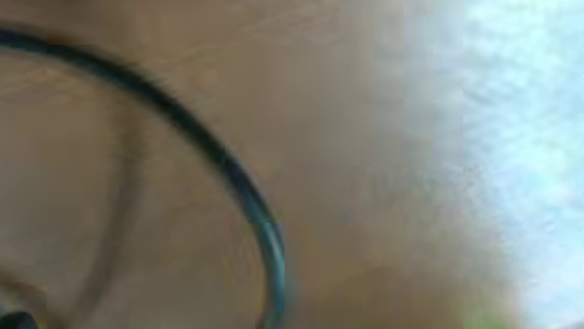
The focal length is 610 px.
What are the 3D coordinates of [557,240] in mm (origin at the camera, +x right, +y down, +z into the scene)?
(109, 31, 241)

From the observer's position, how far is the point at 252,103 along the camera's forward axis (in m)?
0.17

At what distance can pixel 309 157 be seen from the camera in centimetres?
18.9

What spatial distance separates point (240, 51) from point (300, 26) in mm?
17

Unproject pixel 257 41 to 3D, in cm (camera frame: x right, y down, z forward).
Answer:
(-0.9, -3.3, 16.3)

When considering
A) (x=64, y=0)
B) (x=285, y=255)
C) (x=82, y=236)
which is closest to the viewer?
(x=64, y=0)

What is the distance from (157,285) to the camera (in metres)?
0.21

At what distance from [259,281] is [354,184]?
50 millimetres

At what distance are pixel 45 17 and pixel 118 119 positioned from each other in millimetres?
33

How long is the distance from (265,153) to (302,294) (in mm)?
68

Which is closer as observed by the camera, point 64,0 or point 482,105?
point 64,0

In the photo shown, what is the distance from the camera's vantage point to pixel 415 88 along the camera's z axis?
0.18 meters

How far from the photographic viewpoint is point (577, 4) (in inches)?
6.93

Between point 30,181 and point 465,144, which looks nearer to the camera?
point 30,181

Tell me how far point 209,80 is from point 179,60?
1.0 cm

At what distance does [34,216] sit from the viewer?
18.2 cm

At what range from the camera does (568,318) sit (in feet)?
0.91

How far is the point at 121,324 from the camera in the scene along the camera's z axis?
0.708ft

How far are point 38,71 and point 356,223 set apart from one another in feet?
0.37

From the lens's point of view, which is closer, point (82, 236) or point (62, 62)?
point (62, 62)

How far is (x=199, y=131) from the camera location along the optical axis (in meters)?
0.18

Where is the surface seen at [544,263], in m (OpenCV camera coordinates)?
(0.106, 0.041, 0.248)

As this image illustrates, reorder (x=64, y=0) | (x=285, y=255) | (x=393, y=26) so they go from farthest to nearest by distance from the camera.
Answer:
(x=285, y=255) > (x=393, y=26) > (x=64, y=0)
